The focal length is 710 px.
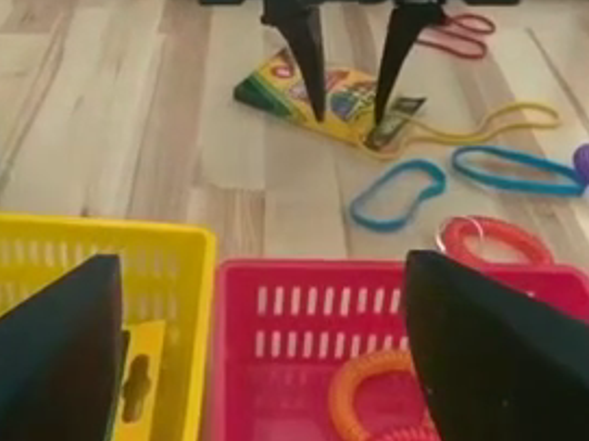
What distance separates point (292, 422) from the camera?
0.305 metres

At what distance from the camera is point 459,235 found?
1.309ft

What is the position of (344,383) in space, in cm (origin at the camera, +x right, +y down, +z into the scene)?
(2.0, 6.9, 31.0)

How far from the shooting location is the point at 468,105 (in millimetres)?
503

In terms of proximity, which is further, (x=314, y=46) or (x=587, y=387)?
(x=314, y=46)

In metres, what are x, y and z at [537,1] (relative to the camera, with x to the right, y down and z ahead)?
(0.215, -0.196, 0.641)

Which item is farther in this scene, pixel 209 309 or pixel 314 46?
pixel 314 46

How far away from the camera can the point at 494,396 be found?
8.5 cm

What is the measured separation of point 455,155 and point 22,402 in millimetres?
415

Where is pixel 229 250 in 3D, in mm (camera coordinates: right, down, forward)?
(-36, 16, 380)

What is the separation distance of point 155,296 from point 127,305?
15 millimetres

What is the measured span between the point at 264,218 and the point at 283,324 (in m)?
0.102

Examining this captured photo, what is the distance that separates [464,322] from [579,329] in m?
0.013

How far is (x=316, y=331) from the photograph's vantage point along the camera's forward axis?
0.315 m

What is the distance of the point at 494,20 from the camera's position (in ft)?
1.990

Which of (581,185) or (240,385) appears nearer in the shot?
(240,385)

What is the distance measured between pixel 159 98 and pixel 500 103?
0.785 ft

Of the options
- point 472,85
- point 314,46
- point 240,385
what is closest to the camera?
point 240,385

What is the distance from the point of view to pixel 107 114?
1.535 feet

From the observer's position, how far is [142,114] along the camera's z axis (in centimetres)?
47.1

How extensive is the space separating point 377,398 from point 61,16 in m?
0.428

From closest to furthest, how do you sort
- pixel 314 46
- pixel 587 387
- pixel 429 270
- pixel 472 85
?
pixel 587 387, pixel 429 270, pixel 314 46, pixel 472 85

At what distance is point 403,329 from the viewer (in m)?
0.317
